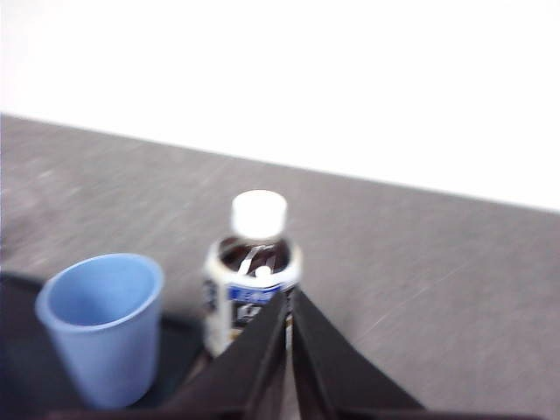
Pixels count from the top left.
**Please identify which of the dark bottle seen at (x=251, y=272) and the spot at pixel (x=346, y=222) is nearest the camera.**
the dark bottle seen at (x=251, y=272)

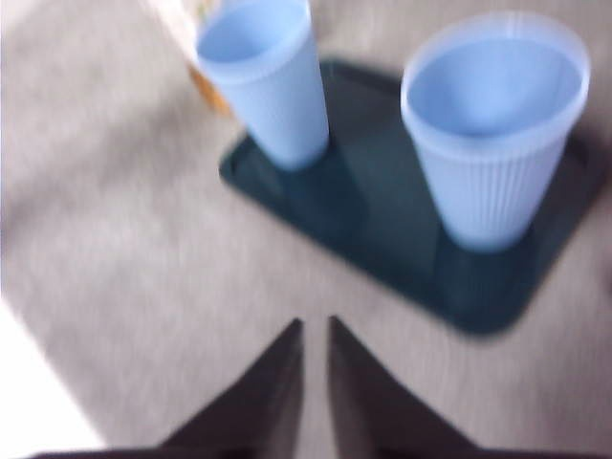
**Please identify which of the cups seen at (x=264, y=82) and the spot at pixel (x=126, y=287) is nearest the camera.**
the cups seen at (x=264, y=82)

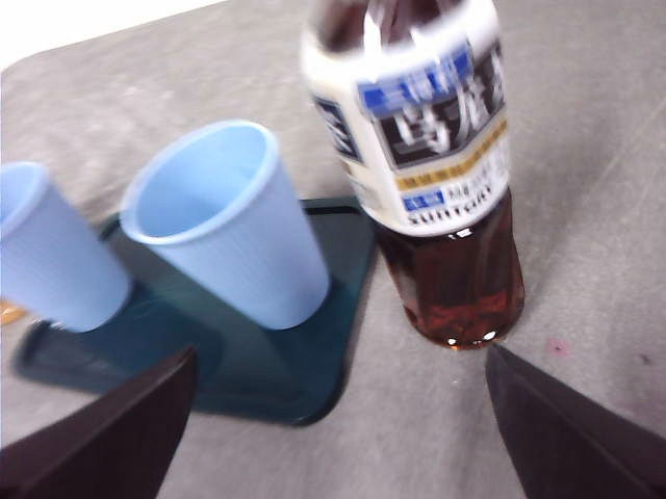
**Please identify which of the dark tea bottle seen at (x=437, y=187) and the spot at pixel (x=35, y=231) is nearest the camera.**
the dark tea bottle seen at (x=437, y=187)

